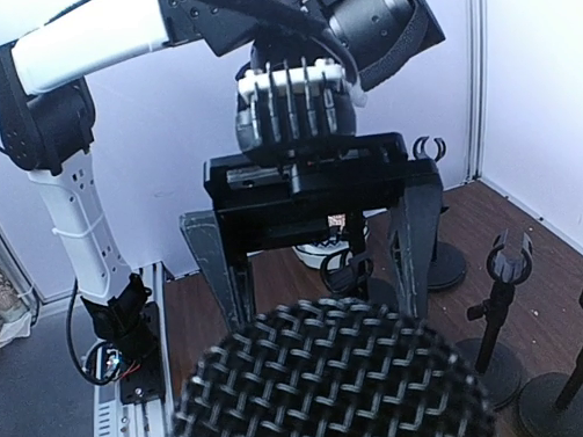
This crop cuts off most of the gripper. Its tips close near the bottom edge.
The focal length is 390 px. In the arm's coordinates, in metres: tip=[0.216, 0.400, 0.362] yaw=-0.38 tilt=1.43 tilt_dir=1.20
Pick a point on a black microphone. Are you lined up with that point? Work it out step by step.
Black microphone: pixel (332, 397)
Going straight down, the gripper lands at: (337, 427)
Error right in the picture ≈ 0.002 m
Error up in the picture ≈ -0.010 m (measured in the arm's xy plane; from this camera angle, the point appears above the landing spot)
Picture right, in the arm's axes = (cos(yaw), sin(yaw)) = (cos(-0.38), sin(-0.38)) = (0.929, -0.371)
Picture up, in the arm's axes = (-sin(yaw), cos(yaw)) = (0.371, 0.929)
Move = error right · picture right + error up · picture up = 0.002 · (0.929, -0.371) + (-0.010) · (0.371, 0.929) = (-0.002, -0.010) m
Goal = tip + move = (0.216, 0.400) + (-0.002, -0.010) = (0.214, 0.390) m
Distance to move = √((-0.002)² + (-0.010)²) = 0.010 m
Lined up (within 0.02 m)? 0.010 < 0.02, so yes
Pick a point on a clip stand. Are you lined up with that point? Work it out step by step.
Clip stand: pixel (500, 368)
Going straight down, the gripper lands at: (337, 427)
Error right in the picture ≈ 0.176 m
Error up in the picture ≈ 0.223 m
Picture right, in the arm's axes = (cos(yaw), sin(yaw)) = (cos(-0.38), sin(-0.38)) = (0.929, -0.371)
Picture up, in the arm's axes = (-sin(yaw), cos(yaw)) = (0.371, 0.929)
Move = error right · picture right + error up · picture up = 0.176 · (0.929, -0.371) + 0.223 · (0.371, 0.929) = (0.246, 0.142) m
Goal = tip + move = (0.216, 0.400) + (0.246, 0.142) = (0.462, 0.542) m
Distance to move = √(0.246² + 0.142²) = 0.284 m
Lined up (within 0.02 m)? 0.284 ≥ 0.02, so no
